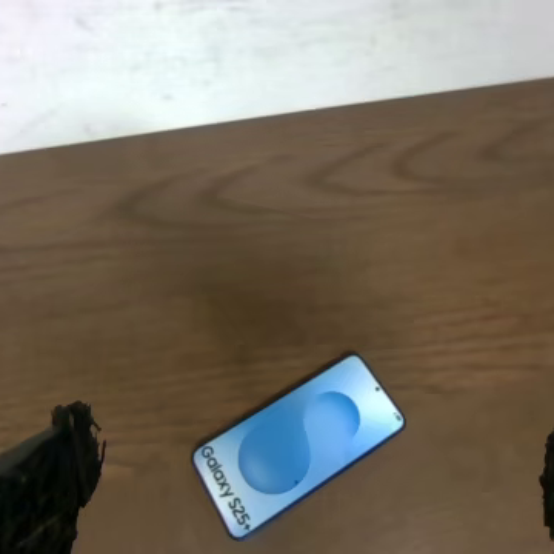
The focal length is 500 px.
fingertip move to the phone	37 mm left, 220 mm down and 208 mm forward
